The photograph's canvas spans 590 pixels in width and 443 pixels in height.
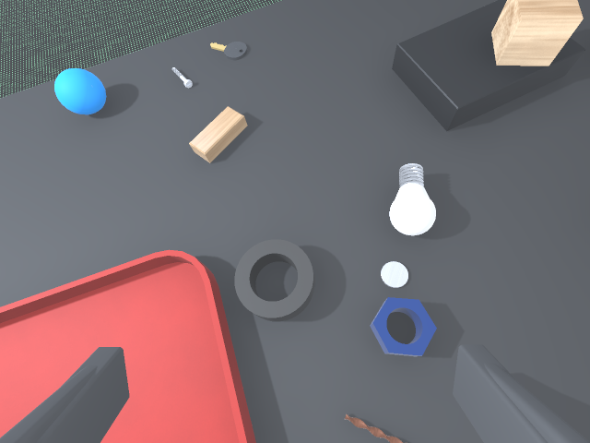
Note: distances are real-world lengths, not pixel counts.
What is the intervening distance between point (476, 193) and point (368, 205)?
0.08 metres

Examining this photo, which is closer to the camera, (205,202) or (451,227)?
(451,227)

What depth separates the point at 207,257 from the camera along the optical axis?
243mm

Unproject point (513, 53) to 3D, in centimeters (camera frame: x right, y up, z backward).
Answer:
(16.4, 12.5, -24.3)

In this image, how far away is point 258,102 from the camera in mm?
299

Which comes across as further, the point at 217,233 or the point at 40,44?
the point at 40,44

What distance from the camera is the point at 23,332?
23.1 centimetres

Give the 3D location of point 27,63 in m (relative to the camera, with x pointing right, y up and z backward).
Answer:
(-1.102, 0.650, -1.337)

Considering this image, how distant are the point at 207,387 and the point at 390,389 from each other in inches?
4.44

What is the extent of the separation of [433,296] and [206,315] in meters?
0.15

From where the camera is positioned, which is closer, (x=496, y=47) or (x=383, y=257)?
(x=383, y=257)

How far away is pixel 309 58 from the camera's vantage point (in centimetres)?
31.5

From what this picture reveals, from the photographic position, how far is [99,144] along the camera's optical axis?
11.75 inches

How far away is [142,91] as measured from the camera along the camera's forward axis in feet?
1.05

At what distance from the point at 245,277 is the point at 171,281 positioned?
0.199 feet

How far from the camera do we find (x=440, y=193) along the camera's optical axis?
9.63 inches

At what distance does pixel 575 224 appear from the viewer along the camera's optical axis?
0.23 metres
